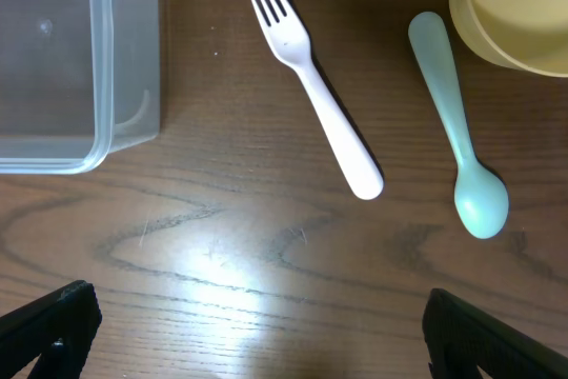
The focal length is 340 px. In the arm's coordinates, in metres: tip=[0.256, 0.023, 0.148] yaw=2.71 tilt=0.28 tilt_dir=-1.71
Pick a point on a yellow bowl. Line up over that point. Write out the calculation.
Yellow bowl: pixel (530, 36)
Where the gripper would land: (275, 200)
Gap right in the image ≈ 0.161 m
Gap up in the image ≈ 0.110 m
Image right, in the arm's axes = (cos(yaw), sin(yaw)) = (cos(2.71), sin(2.71)) = (-0.908, 0.418)
Image up, in the arm's axes = (-sin(yaw), cos(yaw)) = (-0.418, -0.908)
Move = gap right × image right + gap up × image up = 0.161 × (-0.908, 0.418) + 0.110 × (-0.418, -0.908) = (-0.192, -0.033) m
New position = tip + move = (0.256, 0.023) + (-0.192, -0.033) = (0.064, -0.010) m
Length of the move = √((-0.192)² + (-0.033)²) = 0.195 m
Lined up before moving (within 0.02 m)? 0.195 ≥ 0.02, so no
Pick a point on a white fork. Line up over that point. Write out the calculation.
White fork: pixel (283, 27)
Where the gripper would land: (275, 200)
Gap right in the image ≈ 0.005 m
Gap up in the image ≈ 0.119 m
Image right, in the arm's axes = (cos(yaw), sin(yaw)) = (cos(2.71), sin(2.71)) = (-0.908, 0.418)
Image up, in the arm's axes = (-sin(yaw), cos(yaw)) = (-0.418, -0.908)
Move = gap right × image right + gap up × image up = 0.005 × (-0.908, 0.418) + 0.119 × (-0.418, -0.908) = (-0.054, -0.106) m
New position = tip + move = (0.256, 0.023) + (-0.054, -0.106) = (0.202, -0.083) m
Length of the move = √((-0.054)² + (-0.106)²) = 0.119 m
Lined up before moving (within 0.02 m)? 0.119 ≥ 0.02, so no
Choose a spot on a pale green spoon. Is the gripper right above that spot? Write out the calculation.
Pale green spoon: pixel (482, 196)
Where the gripper would land: (275, 200)
Gap right in the image ≈ 0.141 m
Gap up in the image ≈ 0.008 m
Image right, in the arm's axes = (cos(yaw), sin(yaw)) = (cos(2.71), sin(2.71)) = (-0.908, 0.418)
Image up, in the arm's axes = (-sin(yaw), cos(yaw)) = (-0.418, -0.908)
Move = gap right × image right + gap up × image up = 0.141 × (-0.908, 0.418) + 0.008 × (-0.418, -0.908) = (-0.131, 0.052) m
New position = tip + move = (0.256, 0.023) + (-0.131, 0.052) = (0.125, 0.075) m
Length of the move = √((-0.131)² + 0.052²) = 0.141 m
Lined up (within 0.02 m)? 0.141 ≥ 0.02, so no
